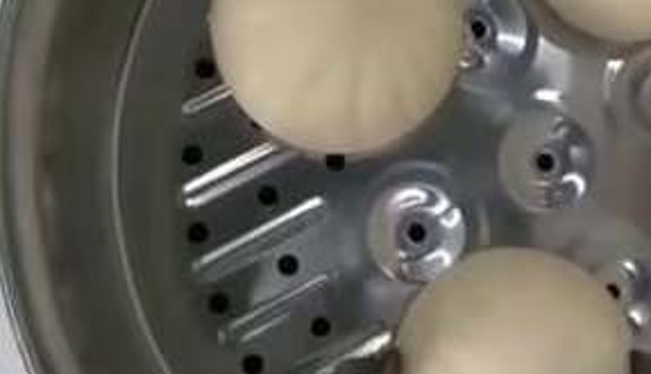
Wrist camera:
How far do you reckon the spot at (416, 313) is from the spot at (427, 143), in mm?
57 millimetres
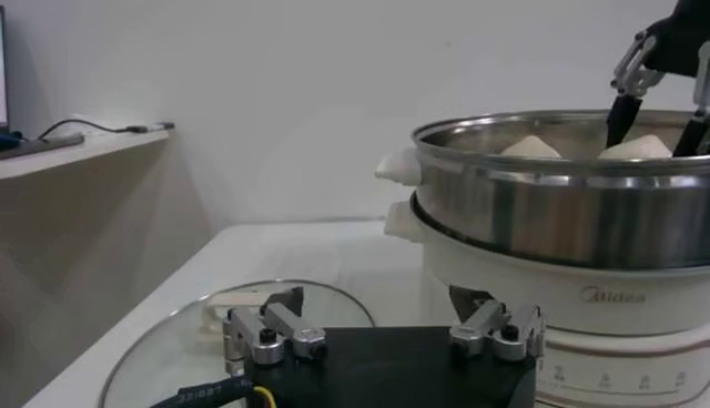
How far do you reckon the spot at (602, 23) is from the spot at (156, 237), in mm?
961 millimetres
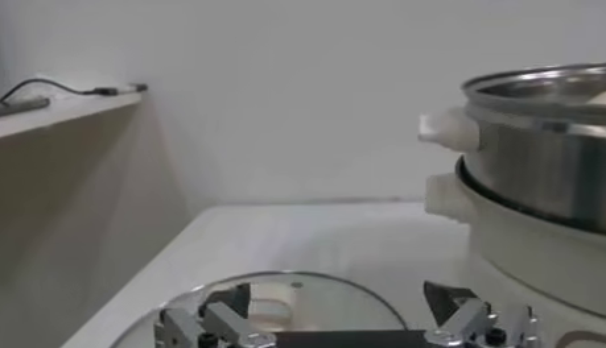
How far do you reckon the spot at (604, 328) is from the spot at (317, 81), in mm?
526 millimetres
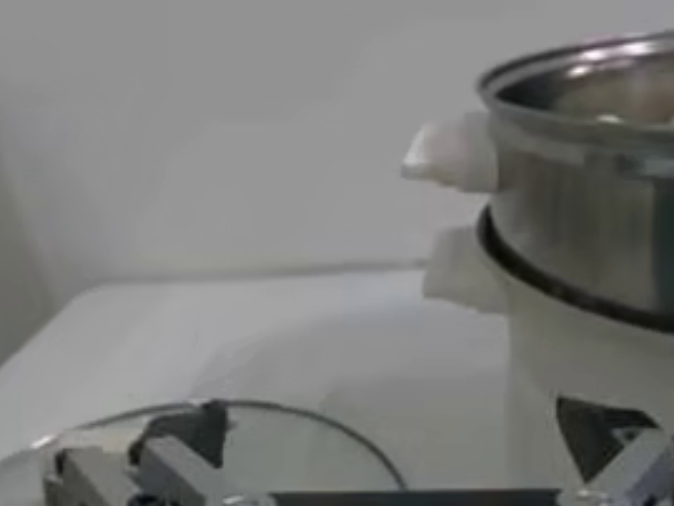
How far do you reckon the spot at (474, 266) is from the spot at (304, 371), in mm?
243 millimetres
